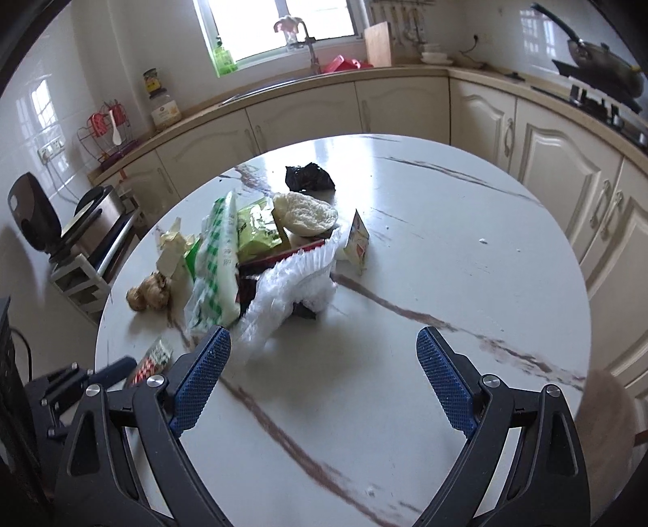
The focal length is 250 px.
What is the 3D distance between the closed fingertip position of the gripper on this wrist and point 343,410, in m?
0.057

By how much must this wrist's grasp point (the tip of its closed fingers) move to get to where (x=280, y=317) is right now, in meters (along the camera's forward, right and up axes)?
(0.026, -0.027, 0.000)

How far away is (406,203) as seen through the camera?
0.258 metres

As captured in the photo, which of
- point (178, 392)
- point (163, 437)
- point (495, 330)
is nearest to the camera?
point (163, 437)

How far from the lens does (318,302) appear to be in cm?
17.9

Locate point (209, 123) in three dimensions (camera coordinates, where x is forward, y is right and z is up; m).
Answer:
(0.822, -0.443, 0.551)

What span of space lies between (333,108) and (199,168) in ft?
2.026

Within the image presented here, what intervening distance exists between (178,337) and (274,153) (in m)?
0.377

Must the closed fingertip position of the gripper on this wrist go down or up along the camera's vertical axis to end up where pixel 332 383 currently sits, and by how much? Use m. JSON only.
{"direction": "down", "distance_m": 0.042}

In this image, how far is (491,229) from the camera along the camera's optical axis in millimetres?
205

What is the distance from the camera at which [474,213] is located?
22.5cm

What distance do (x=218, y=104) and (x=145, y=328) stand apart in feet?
3.874

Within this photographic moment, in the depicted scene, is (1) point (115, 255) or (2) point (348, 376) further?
(1) point (115, 255)

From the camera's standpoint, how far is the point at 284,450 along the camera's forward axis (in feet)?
0.396

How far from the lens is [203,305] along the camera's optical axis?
0.179 m

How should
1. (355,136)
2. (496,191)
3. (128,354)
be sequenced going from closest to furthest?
(128,354), (496,191), (355,136)

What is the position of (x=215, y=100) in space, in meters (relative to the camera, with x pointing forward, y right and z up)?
(1.189, -0.637, 0.969)

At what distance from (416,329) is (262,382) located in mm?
113

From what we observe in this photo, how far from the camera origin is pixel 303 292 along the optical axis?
0.534ft

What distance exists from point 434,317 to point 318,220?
0.430 feet

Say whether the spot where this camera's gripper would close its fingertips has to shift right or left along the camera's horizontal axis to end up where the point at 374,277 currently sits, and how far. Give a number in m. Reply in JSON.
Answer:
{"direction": "right", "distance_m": 0.043}

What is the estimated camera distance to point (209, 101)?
1184mm

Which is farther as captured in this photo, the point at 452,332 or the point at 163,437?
the point at 452,332

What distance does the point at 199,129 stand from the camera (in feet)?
2.727

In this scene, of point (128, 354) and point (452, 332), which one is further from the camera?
point (128, 354)

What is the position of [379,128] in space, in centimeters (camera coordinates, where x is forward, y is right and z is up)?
(94.0, 25.0, 56.1)

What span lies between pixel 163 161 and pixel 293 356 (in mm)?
1103
